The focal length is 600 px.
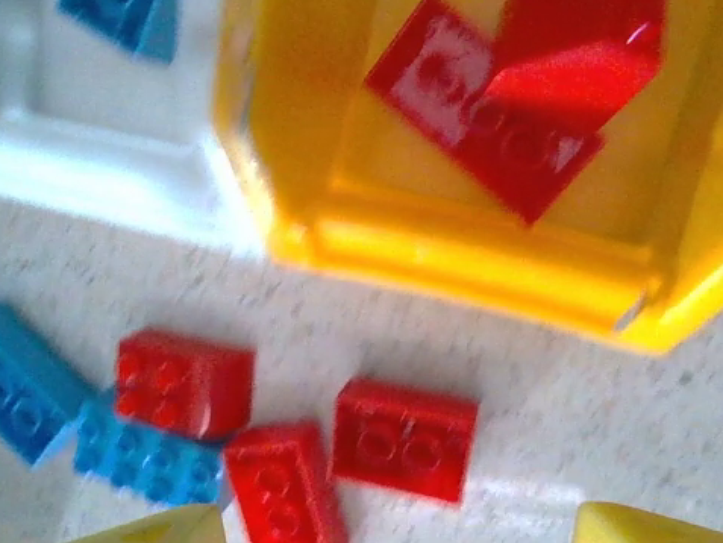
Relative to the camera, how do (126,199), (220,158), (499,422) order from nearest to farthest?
(220,158) → (126,199) → (499,422)

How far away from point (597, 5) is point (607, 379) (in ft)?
0.390

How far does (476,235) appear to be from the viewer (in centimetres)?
16.1

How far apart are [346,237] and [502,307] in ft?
0.161

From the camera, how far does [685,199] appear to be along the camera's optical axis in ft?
0.499

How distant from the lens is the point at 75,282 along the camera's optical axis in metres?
0.246

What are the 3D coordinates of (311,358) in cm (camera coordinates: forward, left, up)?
(22.5, 1.9, -3.3)

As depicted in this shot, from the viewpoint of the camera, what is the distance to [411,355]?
214mm

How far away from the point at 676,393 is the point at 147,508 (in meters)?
0.222

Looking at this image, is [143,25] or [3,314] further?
[3,314]

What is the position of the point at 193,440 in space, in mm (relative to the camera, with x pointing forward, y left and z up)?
(226, 64, -65)

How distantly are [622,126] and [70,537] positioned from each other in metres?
0.290

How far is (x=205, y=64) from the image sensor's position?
131 millimetres

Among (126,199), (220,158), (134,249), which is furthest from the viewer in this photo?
(134,249)

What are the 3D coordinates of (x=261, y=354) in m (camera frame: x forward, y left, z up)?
(0.230, 0.039, -0.032)

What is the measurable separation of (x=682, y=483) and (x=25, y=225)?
0.270 m

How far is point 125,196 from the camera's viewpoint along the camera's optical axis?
18.5 centimetres

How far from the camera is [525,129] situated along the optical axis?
167 millimetres

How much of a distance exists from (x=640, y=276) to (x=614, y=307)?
1.0 cm

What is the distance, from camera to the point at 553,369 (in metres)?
0.201

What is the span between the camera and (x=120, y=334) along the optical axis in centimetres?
24.5

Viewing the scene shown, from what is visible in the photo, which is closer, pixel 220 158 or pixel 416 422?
pixel 220 158

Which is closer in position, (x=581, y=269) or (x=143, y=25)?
(x=581, y=269)
